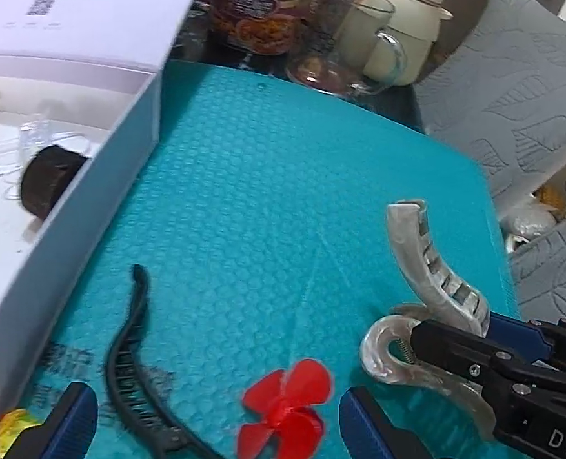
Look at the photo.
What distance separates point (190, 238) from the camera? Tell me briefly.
Point (190, 238) has a depth from the camera of 22.0 cm.
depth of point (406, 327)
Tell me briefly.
The distance between the lens and point (406, 327) is 18.4 cm.
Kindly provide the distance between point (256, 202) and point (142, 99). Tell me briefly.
The 3D distance between point (256, 202) and point (142, 99) comes to 9.4 cm.
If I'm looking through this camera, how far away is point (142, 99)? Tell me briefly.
The camera sees point (142, 99) at a depth of 20.9 cm.
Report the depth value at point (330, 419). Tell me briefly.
The camera sees point (330, 419) at a depth of 17.7 cm.
